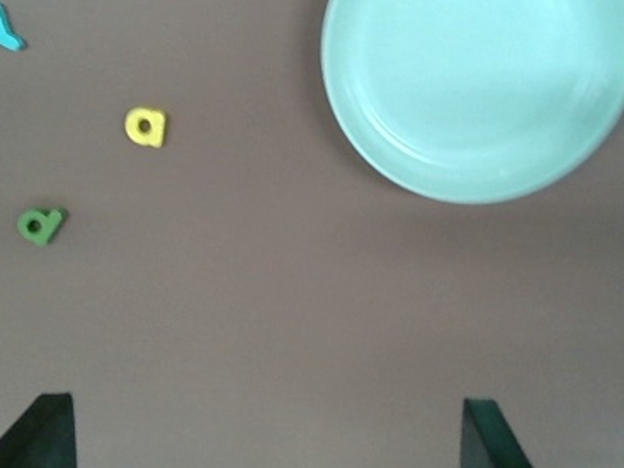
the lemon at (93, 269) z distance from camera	No lemon in this image.
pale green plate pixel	(480, 41)
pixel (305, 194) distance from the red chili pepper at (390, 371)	Red chili pepper not visible.
